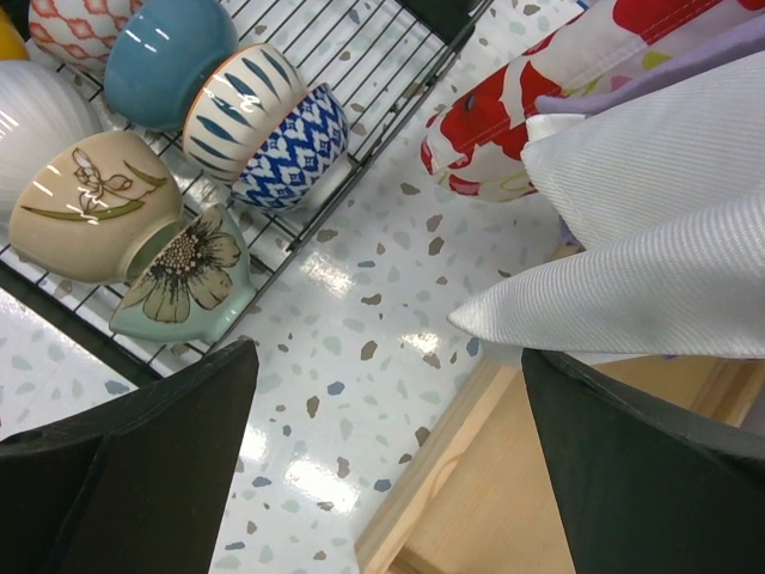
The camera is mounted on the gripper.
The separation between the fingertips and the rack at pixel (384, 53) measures 0.401 m.
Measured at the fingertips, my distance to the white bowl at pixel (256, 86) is 0.251 m.
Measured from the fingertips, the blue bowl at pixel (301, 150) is 0.220 m away.
